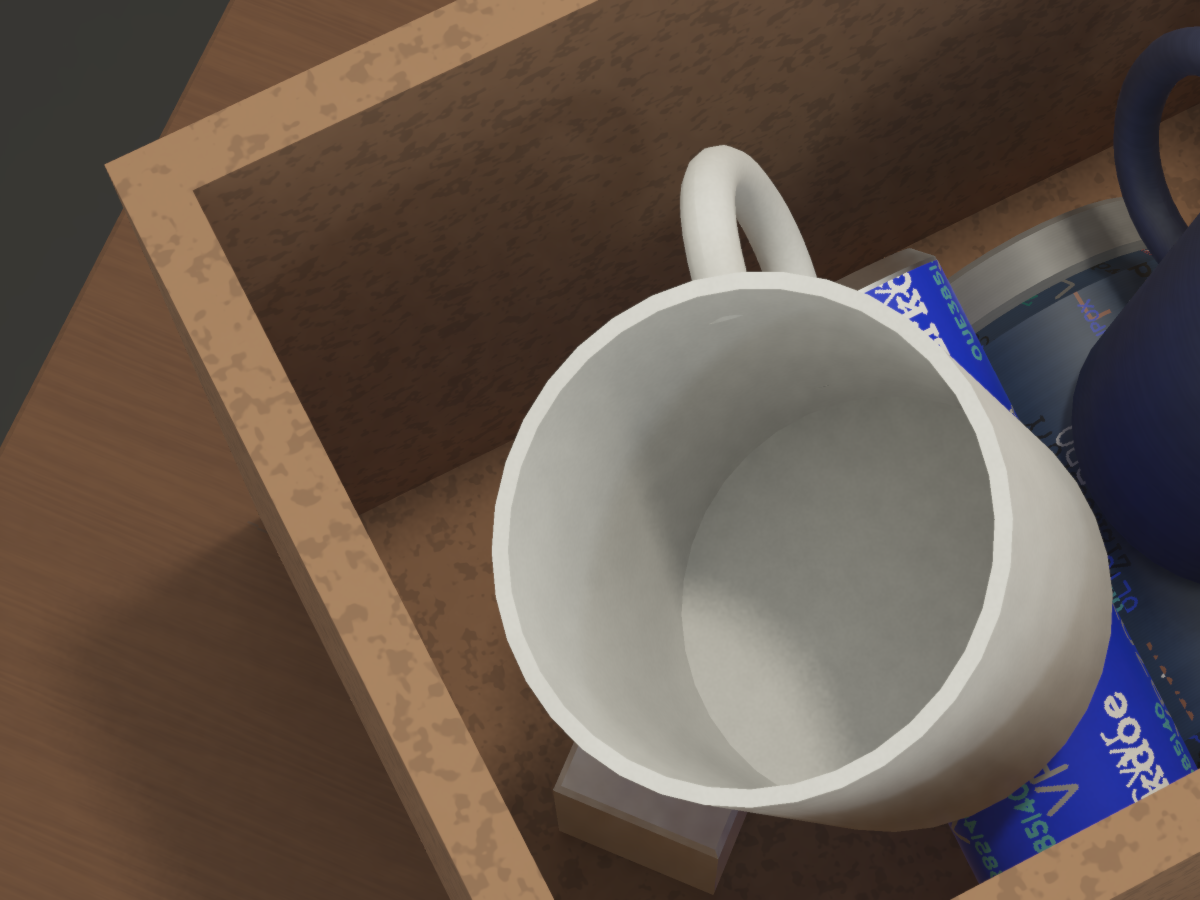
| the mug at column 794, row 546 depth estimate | 58.2 cm |
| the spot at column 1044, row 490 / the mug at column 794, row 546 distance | 8.8 cm |
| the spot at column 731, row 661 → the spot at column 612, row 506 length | 5.9 cm |
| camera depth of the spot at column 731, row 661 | 58.3 cm |
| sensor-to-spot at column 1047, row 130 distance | 71.4 cm |
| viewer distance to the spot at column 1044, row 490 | 50.5 cm |
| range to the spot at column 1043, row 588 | 49.2 cm |
